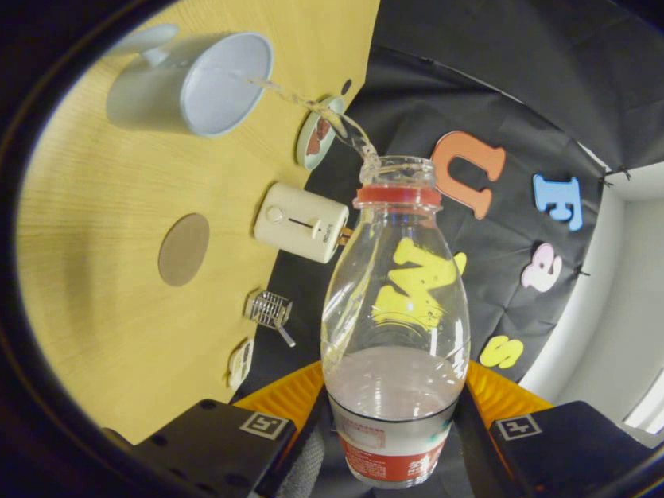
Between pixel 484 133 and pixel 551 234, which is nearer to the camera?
pixel 484 133

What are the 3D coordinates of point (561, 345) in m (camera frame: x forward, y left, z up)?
(1.017, -1.355, -0.694)

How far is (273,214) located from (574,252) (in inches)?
53.64

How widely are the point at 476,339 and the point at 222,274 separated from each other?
3.382ft

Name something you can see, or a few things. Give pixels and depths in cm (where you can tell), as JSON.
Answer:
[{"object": "round coaster", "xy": [184, 250], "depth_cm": 27.2}, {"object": "wooden table", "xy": [108, 293]}, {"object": "small white box", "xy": [300, 221], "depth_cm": 44.8}, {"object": "bottle", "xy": [396, 318], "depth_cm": 7.8}, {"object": "thin stream", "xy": [308, 108]}, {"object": "white cup", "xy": [196, 79]}]

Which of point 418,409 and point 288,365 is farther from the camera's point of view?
point 288,365

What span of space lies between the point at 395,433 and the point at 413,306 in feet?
0.196

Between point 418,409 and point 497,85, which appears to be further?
point 497,85

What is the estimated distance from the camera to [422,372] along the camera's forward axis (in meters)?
0.075

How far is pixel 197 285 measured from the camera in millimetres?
327

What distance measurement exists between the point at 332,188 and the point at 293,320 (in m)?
0.509

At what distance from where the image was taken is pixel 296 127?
44.5 cm

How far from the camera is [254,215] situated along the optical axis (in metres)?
0.454

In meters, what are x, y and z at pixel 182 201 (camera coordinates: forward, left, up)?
(0.241, 0.163, 0.057)

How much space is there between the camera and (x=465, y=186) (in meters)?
0.813

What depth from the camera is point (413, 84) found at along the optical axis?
734 millimetres

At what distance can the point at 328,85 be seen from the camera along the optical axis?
1.503ft

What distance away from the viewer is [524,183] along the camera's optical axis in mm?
820
